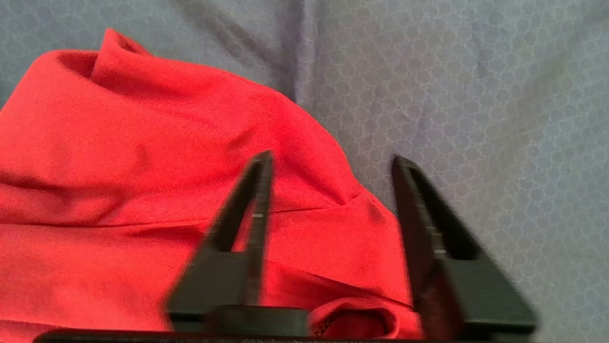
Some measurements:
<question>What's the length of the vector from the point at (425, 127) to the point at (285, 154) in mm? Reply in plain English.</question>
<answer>About 71 mm, straight-line.</answer>
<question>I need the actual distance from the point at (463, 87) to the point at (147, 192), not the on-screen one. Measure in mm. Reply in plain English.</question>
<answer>149 mm or so.</answer>
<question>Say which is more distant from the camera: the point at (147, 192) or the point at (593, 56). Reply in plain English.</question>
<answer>The point at (593, 56).</answer>
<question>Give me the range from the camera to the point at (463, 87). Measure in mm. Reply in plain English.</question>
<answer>146 mm or so.</answer>
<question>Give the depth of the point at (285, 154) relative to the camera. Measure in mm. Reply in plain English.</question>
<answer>123 mm, roughly.</answer>
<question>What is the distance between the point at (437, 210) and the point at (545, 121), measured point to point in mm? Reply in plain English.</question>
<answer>They're about 106 mm apart.</answer>
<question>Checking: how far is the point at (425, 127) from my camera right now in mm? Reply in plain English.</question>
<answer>The depth is 146 mm.</answer>
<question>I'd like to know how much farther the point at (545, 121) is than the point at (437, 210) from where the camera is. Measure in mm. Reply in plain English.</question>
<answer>By about 59 mm.</answer>
